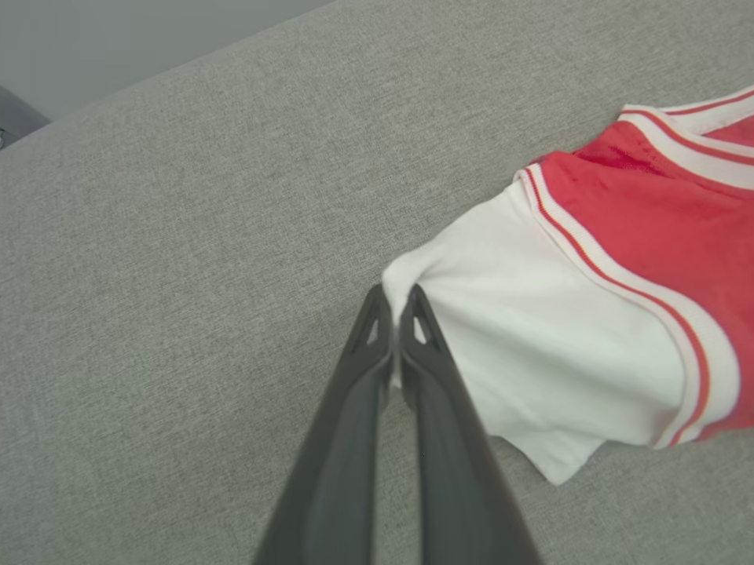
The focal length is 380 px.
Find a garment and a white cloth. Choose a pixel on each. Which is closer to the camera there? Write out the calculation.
Garment: pixel (655, 285), depth ≈ 15.7 cm
White cloth: pixel (568, 362), depth ≈ 13.2 cm
Depths: 13.2 < 15.7
Closer: white cloth
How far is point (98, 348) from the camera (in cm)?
18.0
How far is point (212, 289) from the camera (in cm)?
18.3
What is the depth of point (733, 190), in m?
0.17
